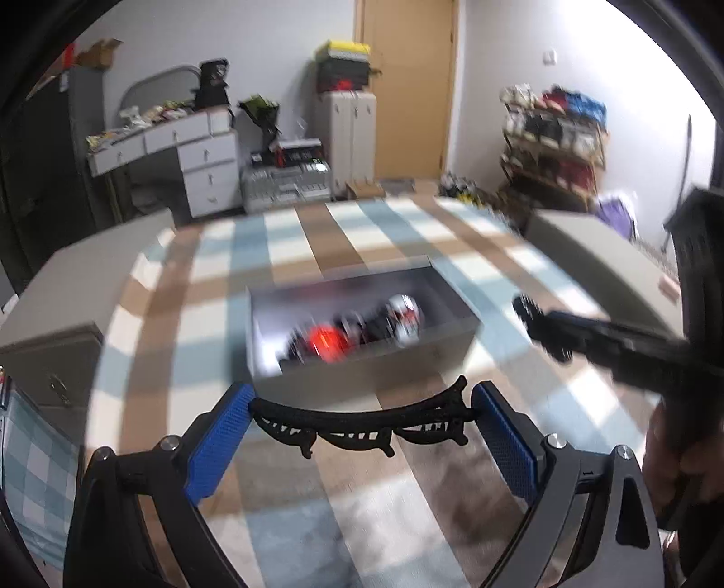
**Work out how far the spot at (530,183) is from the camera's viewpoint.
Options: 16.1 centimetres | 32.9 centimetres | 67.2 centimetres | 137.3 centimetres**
137.3 centimetres

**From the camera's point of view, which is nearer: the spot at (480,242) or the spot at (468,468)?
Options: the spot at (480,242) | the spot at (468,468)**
the spot at (468,468)

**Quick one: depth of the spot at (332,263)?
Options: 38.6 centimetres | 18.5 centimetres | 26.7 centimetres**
38.6 centimetres

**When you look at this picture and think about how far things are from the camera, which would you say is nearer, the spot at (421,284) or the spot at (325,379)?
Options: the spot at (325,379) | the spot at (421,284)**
the spot at (325,379)

